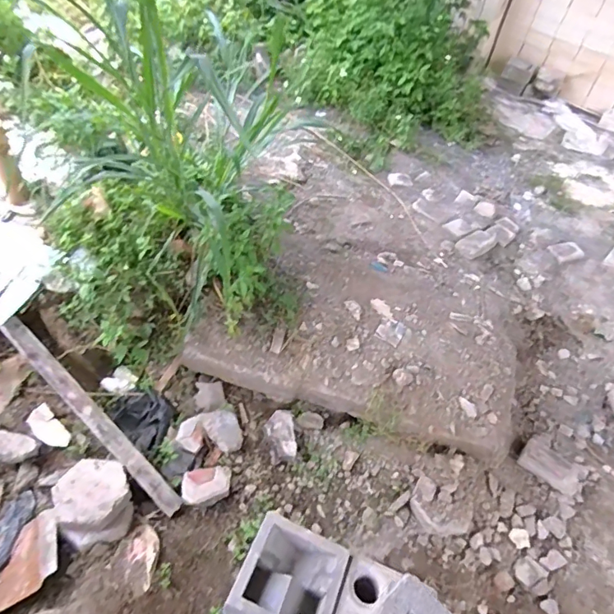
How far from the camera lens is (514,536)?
1.56 metres

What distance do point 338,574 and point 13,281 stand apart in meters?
1.31

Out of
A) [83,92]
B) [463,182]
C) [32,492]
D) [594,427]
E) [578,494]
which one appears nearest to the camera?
[32,492]

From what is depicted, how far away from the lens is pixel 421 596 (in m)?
0.40

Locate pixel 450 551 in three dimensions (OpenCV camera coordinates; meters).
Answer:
(0.469, 0.803, 1.519)

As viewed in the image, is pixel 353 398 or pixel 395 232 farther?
pixel 395 232

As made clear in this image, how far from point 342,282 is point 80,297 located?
90.3 centimetres

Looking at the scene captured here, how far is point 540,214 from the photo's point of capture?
2486mm

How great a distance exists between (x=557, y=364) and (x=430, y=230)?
0.83 metres

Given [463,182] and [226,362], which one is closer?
[226,362]

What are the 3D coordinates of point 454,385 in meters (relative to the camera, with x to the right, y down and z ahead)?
(0.529, 0.279, 1.664)

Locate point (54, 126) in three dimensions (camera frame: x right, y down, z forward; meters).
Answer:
(-0.994, -0.709, 1.875)

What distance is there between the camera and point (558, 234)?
233.0 centimetres

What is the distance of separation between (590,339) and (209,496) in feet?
5.63

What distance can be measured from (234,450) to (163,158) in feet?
3.25

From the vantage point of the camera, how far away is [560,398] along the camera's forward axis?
192.8cm

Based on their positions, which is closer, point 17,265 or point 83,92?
point 17,265

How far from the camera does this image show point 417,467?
165.0 cm

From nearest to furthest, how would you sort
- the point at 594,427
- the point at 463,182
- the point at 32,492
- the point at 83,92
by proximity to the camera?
the point at 32,492, the point at 594,427, the point at 83,92, the point at 463,182

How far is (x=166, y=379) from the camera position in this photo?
1.72 m

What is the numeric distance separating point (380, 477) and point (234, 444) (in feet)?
1.73

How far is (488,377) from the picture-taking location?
1.69 m

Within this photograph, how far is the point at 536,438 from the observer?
1774 millimetres
